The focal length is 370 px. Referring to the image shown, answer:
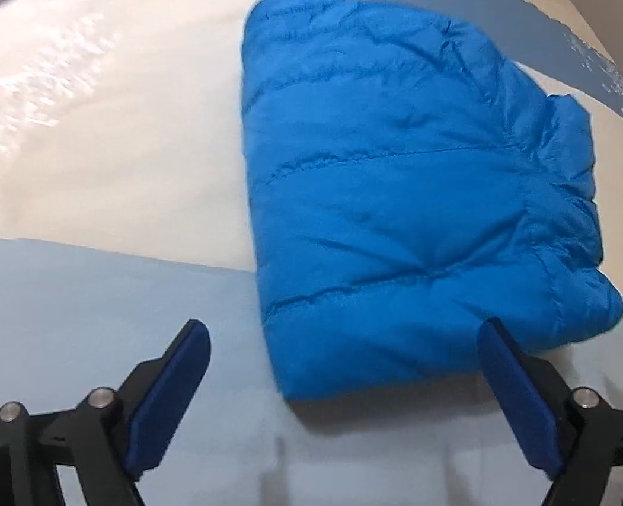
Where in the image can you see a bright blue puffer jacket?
(401, 194)

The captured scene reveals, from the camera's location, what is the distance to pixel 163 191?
23.2cm

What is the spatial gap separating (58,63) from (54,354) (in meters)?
0.279

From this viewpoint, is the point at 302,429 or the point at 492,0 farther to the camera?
the point at 492,0

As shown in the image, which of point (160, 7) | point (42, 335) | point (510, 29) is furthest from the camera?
point (510, 29)

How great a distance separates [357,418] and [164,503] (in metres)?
0.121

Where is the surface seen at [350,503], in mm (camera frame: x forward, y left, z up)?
(168, -18, -142)

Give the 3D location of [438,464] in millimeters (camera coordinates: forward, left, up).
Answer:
(183, -74, -130)

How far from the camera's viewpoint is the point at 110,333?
0.184m

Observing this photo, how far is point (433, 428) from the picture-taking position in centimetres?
19.1

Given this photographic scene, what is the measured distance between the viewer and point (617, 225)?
0.964 ft

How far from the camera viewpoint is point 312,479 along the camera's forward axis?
171 mm

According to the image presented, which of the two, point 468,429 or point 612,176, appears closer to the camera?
point 468,429

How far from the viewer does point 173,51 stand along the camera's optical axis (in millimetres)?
283

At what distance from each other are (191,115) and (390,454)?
274 mm

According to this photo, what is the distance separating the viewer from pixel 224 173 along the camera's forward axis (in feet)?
0.805

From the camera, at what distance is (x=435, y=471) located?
7.11 inches
